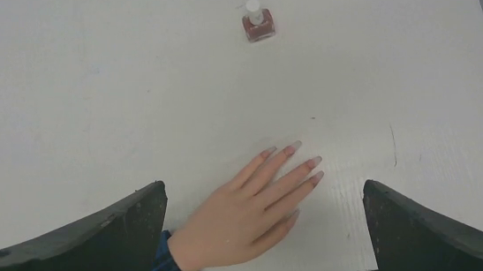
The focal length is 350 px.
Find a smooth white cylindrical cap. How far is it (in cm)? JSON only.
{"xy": [252, 4], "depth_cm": 37.7}
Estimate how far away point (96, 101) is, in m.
0.445
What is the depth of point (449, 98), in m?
0.389
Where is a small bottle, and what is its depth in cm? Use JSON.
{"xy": [259, 20], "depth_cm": 39.2}
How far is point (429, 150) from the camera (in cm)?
38.5
